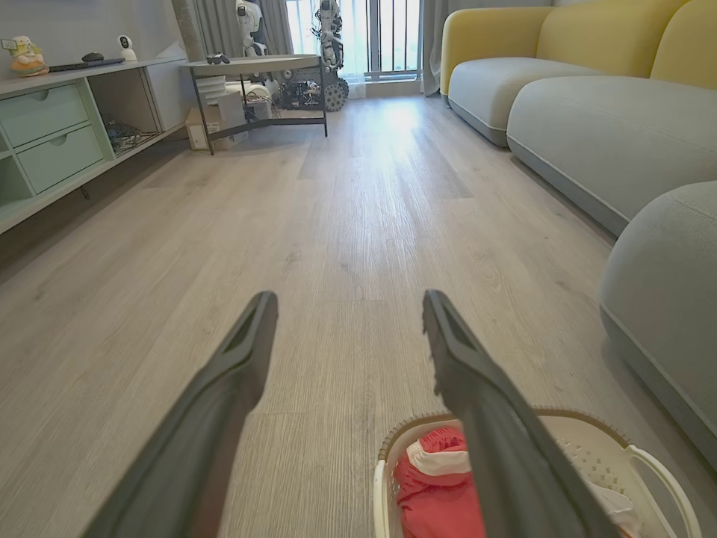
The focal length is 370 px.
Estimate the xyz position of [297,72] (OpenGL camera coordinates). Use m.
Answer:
(-0.555, 1.778, -3.236)

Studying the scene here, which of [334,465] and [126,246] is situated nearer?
[334,465]

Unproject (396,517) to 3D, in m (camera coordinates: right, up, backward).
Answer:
(0.044, -0.290, -0.428)

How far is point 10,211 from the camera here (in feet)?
3.657

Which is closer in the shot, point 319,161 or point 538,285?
point 538,285

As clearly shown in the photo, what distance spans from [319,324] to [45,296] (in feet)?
2.741

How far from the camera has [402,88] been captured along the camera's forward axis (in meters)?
3.564

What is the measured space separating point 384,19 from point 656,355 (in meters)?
3.866

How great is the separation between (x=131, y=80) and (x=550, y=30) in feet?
8.420

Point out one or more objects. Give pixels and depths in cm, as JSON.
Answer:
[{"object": "clothing", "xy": [433, 486], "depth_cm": 44.0}]

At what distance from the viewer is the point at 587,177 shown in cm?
109.3

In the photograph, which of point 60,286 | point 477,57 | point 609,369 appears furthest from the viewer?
point 477,57

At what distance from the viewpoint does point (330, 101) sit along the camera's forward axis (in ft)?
10.374

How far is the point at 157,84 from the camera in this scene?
184.7 cm

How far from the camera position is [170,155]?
7.368ft

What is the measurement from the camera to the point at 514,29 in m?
2.494

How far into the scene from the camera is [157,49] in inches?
96.39

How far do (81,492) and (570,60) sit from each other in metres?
2.801
